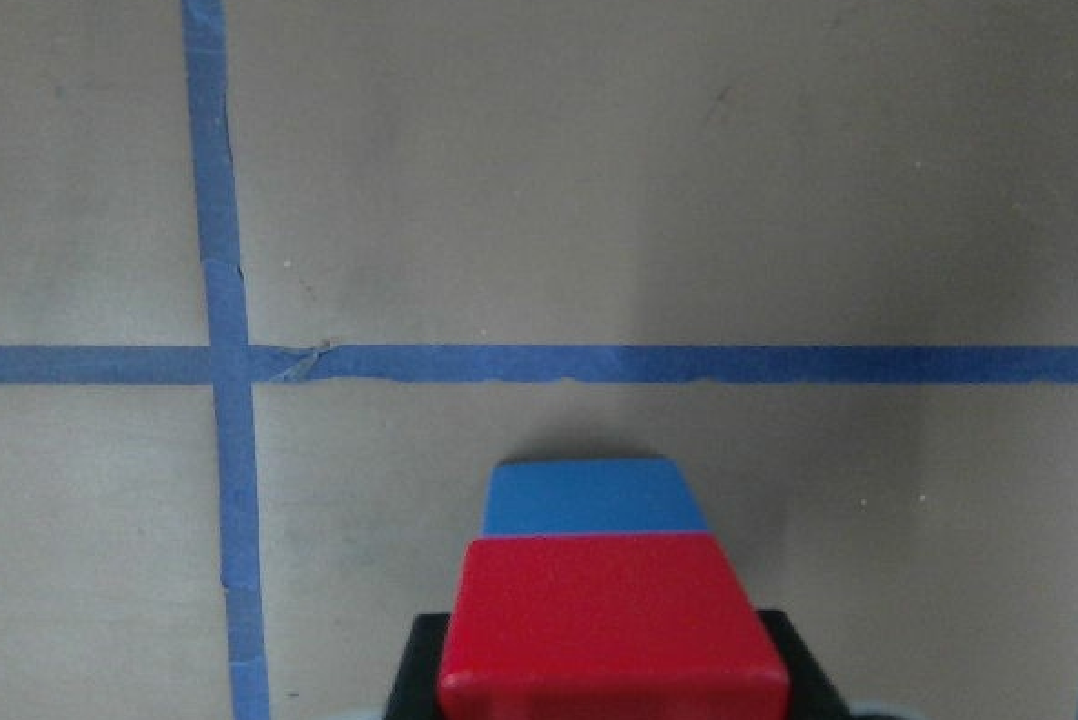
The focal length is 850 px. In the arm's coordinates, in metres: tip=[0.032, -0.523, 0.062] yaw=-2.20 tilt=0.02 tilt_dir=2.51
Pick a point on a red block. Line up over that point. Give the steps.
Red block: at (610, 662)
Where the gripper would land: (580, 535)
Offset right in the image ≈ 0.000 m
Offset up in the image ≈ 0.019 m, after correcting for the viewing angle (in raw pixels, the point is below the landing spot)
Image right, in the arm's axes = (cos(yaw), sin(yaw)) = (cos(-2.20), sin(-2.20)) = (-0.589, -0.808)
Image up, in the arm's axes = (-sin(yaw), cos(yaw)) = (0.808, -0.589)
Move = offset right × image right + offset up × image up = 0.000 × (-0.589, -0.808) + 0.019 × (0.808, -0.589) = (0.015, -0.011) m
New position = tip + move = (0.032, -0.523) + (0.015, -0.011) = (0.047, -0.534) m
Distance to move = √(0.015² + (-0.011)²) = 0.019 m
Lined up already (within 0.02 m)? 0.019 < 0.02, so yes
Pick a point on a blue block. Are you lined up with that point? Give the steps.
Blue block: at (623, 496)
Where the gripper would land: (580, 535)
Offset right in the image ≈ 0.009 m
Offset up in the image ≈ 0.019 m
Image right, in the arm's axes = (cos(yaw), sin(yaw)) = (cos(-2.20), sin(-2.20)) = (-0.589, -0.808)
Image up, in the arm's axes = (-sin(yaw), cos(yaw)) = (0.808, -0.589)
Move = offset right × image right + offset up × image up = 0.009 × (-0.589, -0.808) + 0.019 × (0.808, -0.589) = (0.010, -0.018) m
New position = tip + move = (0.032, -0.523) + (0.010, -0.018) = (0.042, -0.541) m
Distance to move = √(0.010² + (-0.018)²) = 0.021 m
Lined up (within 0.02 m)? 0.021 ≥ 0.02, so no
